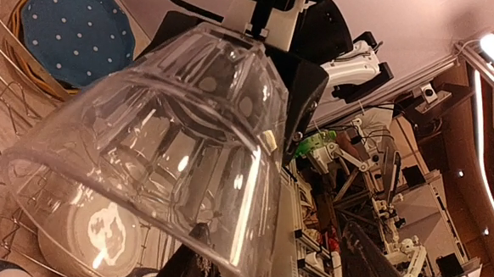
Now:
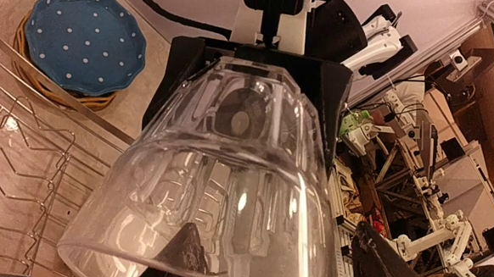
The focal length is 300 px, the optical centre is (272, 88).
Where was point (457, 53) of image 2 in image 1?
[429, 86]
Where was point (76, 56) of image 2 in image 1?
[68, 47]
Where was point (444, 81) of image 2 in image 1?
[412, 111]
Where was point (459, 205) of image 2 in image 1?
[415, 231]
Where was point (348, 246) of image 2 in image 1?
[305, 258]
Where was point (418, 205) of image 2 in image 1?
[374, 227]
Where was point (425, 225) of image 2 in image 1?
[380, 247]
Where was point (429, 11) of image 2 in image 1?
[406, 44]
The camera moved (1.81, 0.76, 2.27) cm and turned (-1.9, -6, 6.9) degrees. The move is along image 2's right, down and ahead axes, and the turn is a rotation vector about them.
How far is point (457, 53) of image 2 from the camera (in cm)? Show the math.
Same point in image 1: (429, 86)
Lens distortion: too large to triangulate
Estimated depth ≈ 80.7 cm
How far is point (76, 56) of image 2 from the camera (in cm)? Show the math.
Same point in image 1: (68, 47)
Lens distortion: too large to triangulate
Estimated depth ≈ 35.6 cm
